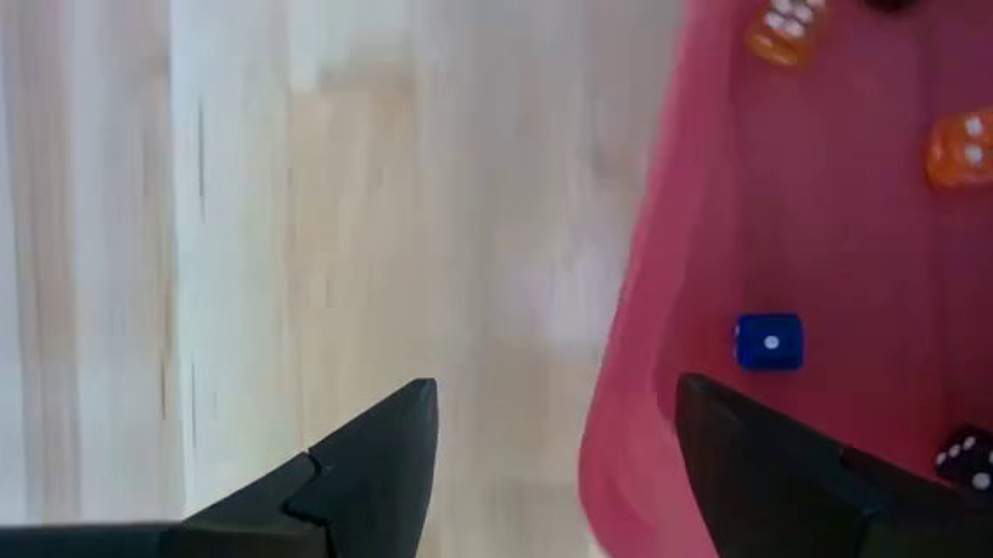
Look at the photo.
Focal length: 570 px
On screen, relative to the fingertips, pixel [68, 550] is lower.
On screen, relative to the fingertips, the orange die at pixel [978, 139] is higher.
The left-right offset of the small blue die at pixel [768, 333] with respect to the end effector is 5.1 cm right.
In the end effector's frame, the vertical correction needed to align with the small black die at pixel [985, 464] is 2.1 cm down.
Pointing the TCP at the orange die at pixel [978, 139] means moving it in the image up.
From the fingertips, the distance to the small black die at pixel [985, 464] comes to 9.8 cm.
